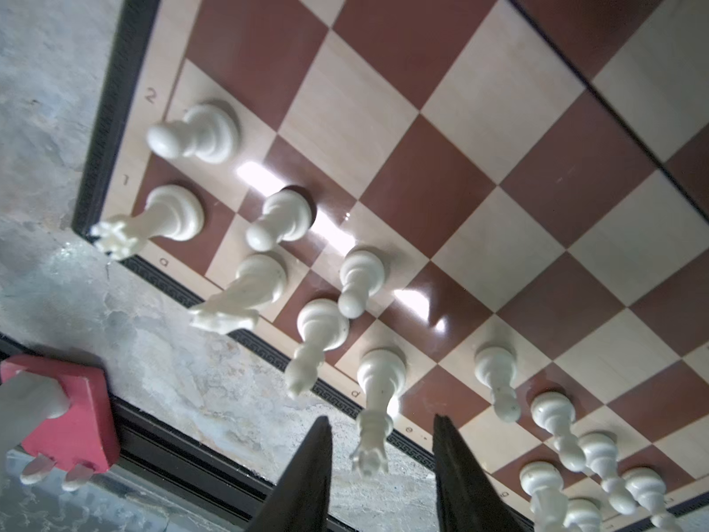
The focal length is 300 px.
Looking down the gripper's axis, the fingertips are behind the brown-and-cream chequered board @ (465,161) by 3 cm.
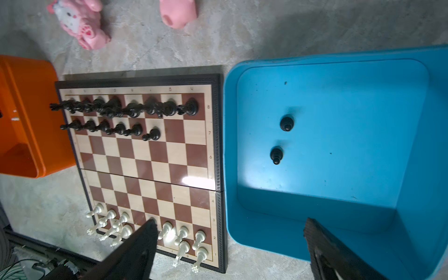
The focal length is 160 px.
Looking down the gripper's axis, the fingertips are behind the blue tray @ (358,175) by 8 cm.
